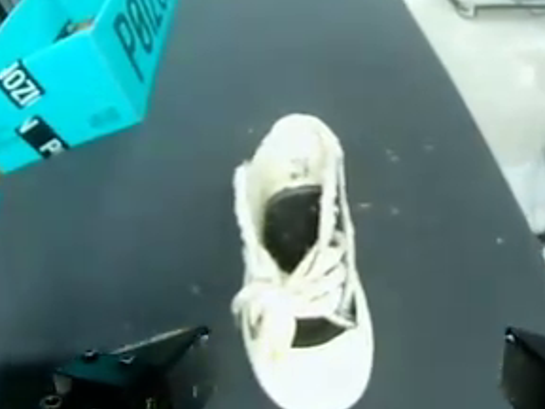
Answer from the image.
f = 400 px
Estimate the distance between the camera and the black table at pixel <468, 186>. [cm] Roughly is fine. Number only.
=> 36
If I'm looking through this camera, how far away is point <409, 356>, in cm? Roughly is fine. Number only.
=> 29
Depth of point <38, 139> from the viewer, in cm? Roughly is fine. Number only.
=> 50
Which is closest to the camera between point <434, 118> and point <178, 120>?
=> point <434, 118>
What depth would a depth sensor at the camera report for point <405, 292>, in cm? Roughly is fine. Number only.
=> 32
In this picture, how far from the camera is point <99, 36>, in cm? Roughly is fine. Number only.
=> 41
